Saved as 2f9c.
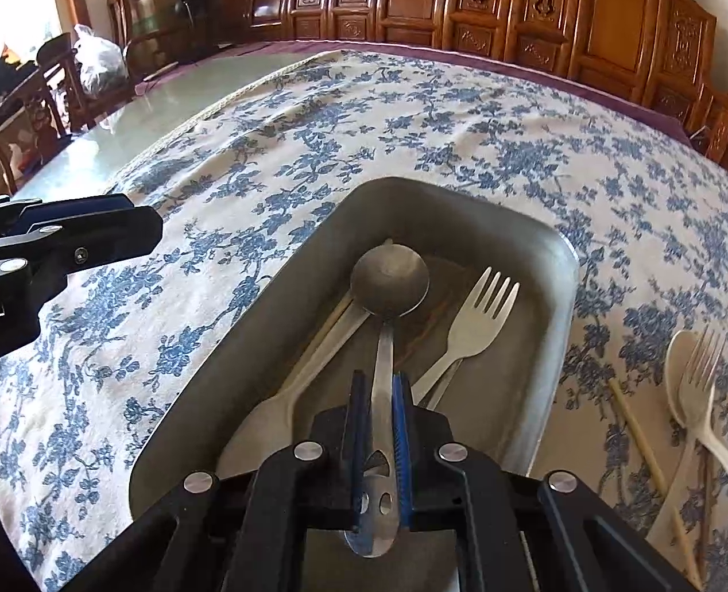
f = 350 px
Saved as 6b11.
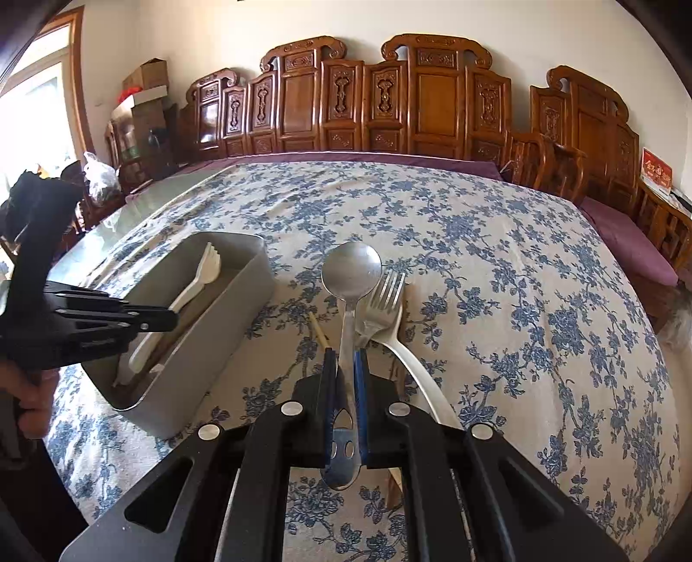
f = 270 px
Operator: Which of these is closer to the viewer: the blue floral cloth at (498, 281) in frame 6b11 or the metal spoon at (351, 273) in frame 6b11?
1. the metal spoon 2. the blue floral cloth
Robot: 1. the metal spoon
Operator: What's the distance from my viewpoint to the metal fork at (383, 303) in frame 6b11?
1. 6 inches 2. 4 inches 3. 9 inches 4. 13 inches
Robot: 3. 9 inches
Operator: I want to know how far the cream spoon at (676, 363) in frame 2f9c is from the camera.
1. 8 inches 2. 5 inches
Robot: 2. 5 inches
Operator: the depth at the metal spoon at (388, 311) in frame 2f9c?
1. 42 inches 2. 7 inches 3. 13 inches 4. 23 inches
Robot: 2. 7 inches
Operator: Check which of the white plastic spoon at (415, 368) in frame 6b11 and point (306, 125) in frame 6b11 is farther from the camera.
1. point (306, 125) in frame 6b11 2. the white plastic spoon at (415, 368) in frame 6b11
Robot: 1. point (306, 125) in frame 6b11
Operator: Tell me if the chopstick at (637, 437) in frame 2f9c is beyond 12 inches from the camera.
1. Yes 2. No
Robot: 2. No
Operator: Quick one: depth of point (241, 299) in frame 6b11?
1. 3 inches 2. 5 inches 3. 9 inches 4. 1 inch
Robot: 3. 9 inches
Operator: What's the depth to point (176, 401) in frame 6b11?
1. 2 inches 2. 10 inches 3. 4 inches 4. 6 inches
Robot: 4. 6 inches
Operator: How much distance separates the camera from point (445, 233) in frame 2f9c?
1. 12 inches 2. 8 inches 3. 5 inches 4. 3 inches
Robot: 2. 8 inches
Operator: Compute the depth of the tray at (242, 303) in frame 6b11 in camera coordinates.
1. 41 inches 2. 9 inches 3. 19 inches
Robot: 2. 9 inches
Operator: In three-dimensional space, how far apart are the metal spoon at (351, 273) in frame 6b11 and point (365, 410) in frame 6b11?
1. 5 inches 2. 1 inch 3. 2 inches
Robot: 1. 5 inches
